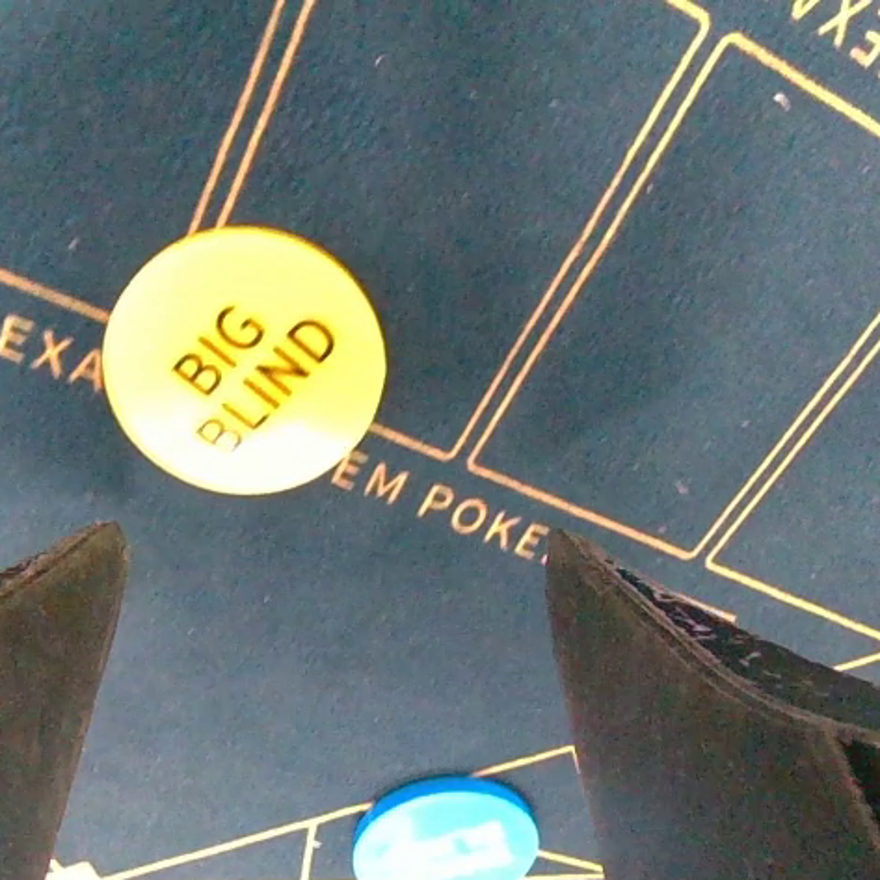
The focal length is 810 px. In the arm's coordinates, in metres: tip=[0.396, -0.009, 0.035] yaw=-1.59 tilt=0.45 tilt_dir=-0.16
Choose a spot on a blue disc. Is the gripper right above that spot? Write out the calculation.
Blue disc: at (445, 836)
Going straight down, the gripper lands at: (329, 497)
Offset right in the picture ≈ 0.030 m
Offset up in the picture ≈ -0.102 m
Picture right, in the arm's axes = (cos(yaw), sin(yaw)) = (cos(-1.59), sin(-1.59)) = (-0.019, -1.000)
Picture up, in the arm's axes = (-sin(yaw), cos(yaw)) = (1.000, -0.019)
Move = offset right · picture right + offset up · picture up = 0.030 · (-0.019, -1.000) + (-0.102) · (1.000, -0.019) = (-0.103, -0.028) m
Goal = tip + move = (0.396, -0.009) + (-0.103, -0.028) = (0.293, -0.037) m
Distance to move = √((-0.103)² + (-0.028)²) = 0.107 m
Lined up (within 0.02 m)? 0.107 ≥ 0.02, so no
